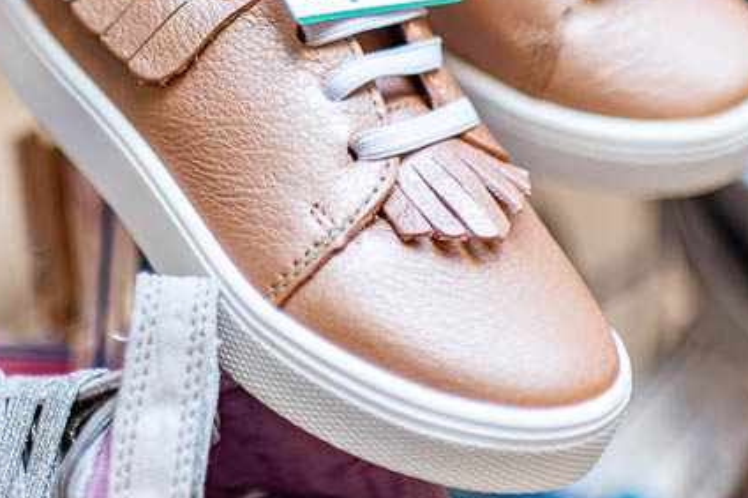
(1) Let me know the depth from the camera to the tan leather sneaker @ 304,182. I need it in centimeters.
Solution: 27.1 cm
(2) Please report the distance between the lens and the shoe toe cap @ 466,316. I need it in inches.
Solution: 10.3 in
